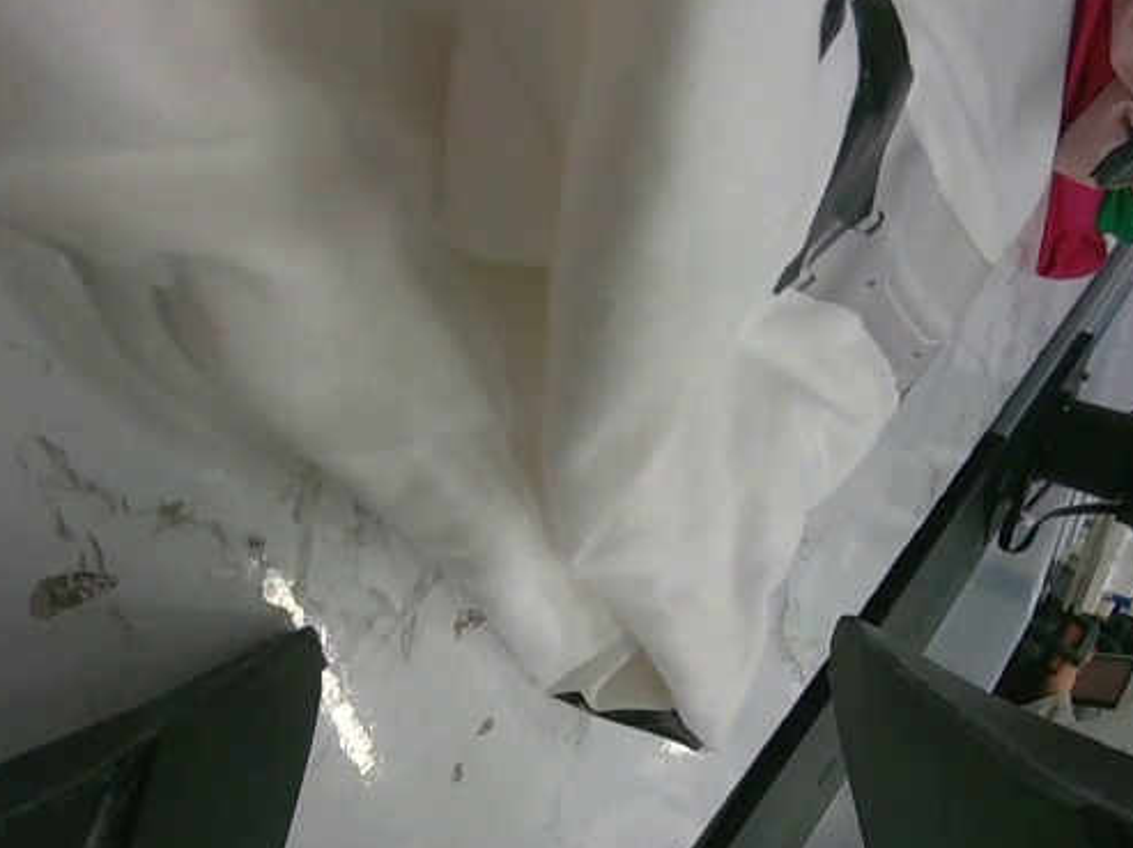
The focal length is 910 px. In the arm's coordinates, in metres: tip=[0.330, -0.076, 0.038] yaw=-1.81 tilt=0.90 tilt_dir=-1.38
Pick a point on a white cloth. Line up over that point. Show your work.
White cloth: pixel (322, 148)
Spot straight below the gripper: (456, 564)
Offset right in the image ≈ -0.015 m
Offset up in the image ≈ 0.073 m
Image right, in the arm's axes = (cos(yaw), sin(yaw)) = (cos(-1.81), sin(-1.81)) = (-0.237, -0.972)
Image up, in the arm's axes = (-sin(yaw), cos(yaw)) = (0.972, -0.237)
Move = offset right × image right + offset up × image up = -0.015 × (-0.237, -0.972) + 0.073 × (0.972, -0.237) = (0.075, -0.003) m
Goal = tip + move = (0.330, -0.076) + (0.075, -0.003) = (0.405, -0.079) m
Distance to move = √(0.075² + (-0.003)²) = 0.075 m
Lined up before the move (within 0.02 m)? 0.075 ≥ 0.02, so no
